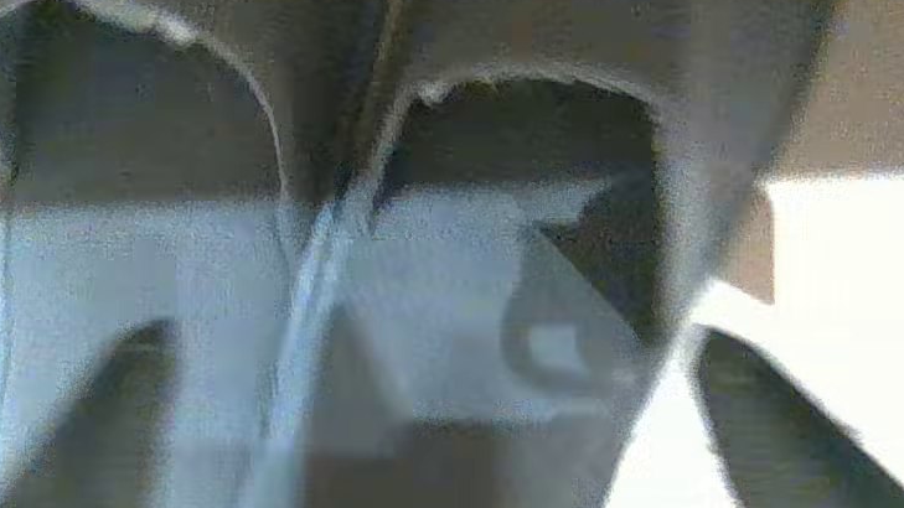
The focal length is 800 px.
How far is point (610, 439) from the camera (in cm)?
18.1
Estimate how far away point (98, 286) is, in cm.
20.5
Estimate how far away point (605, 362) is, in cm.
18.4
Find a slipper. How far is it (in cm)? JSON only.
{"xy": [458, 259], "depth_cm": 19.5}
